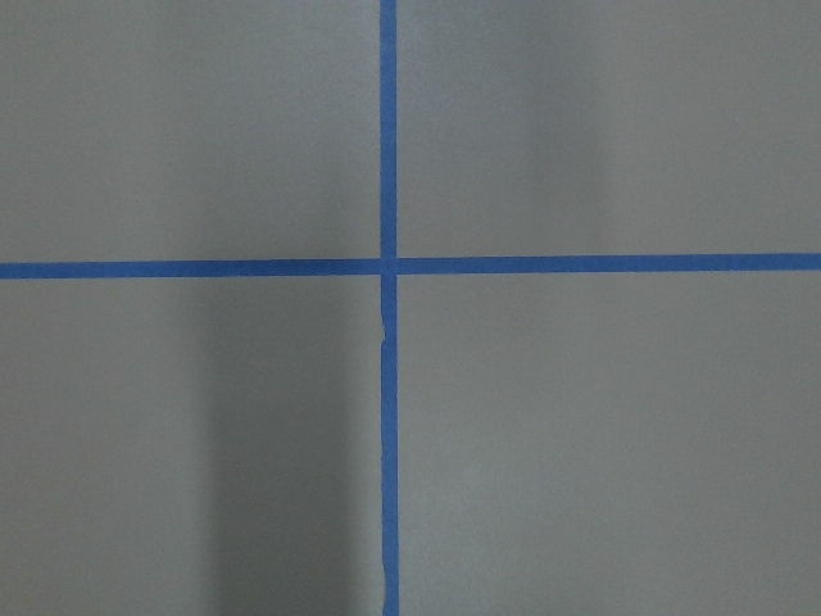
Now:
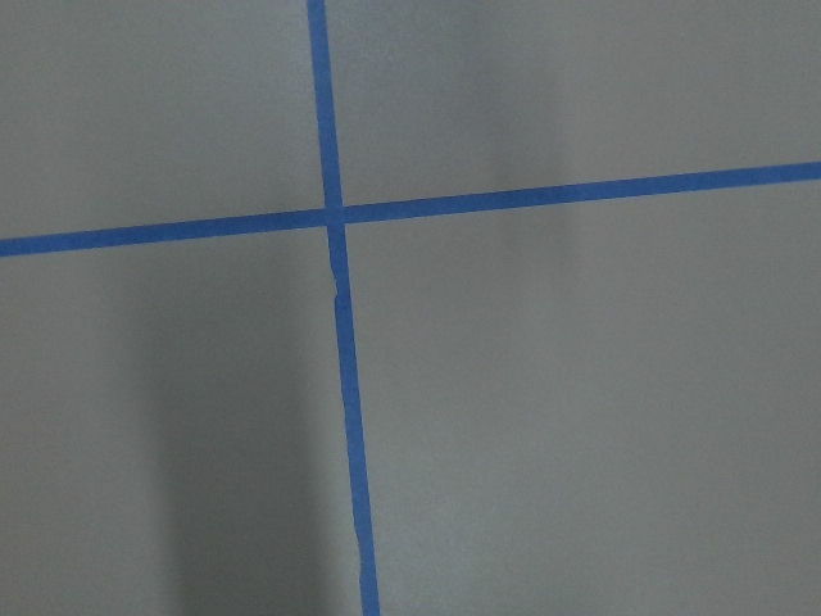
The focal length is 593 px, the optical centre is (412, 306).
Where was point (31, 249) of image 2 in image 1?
[107, 273]
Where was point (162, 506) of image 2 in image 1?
[204, 522]
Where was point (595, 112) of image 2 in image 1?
[644, 188]
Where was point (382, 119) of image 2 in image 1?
[441, 180]
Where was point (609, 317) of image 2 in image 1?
[641, 384]
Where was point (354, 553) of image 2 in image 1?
[379, 585]
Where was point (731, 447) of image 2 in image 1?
[748, 519]
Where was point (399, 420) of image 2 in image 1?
[432, 463]
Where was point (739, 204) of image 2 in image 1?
[775, 287]
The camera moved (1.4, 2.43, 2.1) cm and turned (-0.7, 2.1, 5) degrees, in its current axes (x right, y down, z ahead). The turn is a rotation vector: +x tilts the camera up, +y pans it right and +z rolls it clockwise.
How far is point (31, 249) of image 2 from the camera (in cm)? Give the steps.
Match in image 1: (107, 273)
Lens distortion: small
With the camera's turn undone = (107, 273) rotated by (0.7, -2.1, -5) degrees = (77, 293)
Shift in x = 77 - 31 = 46 px
Pixels from centre = 77 - 412 = -335 px
Depth = (focal length · move right - pixels from centre · move ahead) / shift = (593 · 1.4 - (-335) · 2.1) / 46 = (830.2 - (-703.5)) / 46 = 1533.7 / 46 = 33.3 cm
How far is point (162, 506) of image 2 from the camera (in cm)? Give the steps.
Match in image 1: (204, 522)
Lens distortion: small
With the camera's turn undone = (204, 522) rotated by (0.7, -2.1, -5) degrees = (200, 535)
Shift in x = 200 - 162 = 38 px
Pixels from centre = 200 - 412 = -212 px
Depth = (focal length · move right - pixels from centre · move ahead) / shift = (593 · 1.4 - (-212) · 2.1) / 38 = (830.2 - (-445.2)) / 38 = 1275.4 / 38 = 33.6 cm
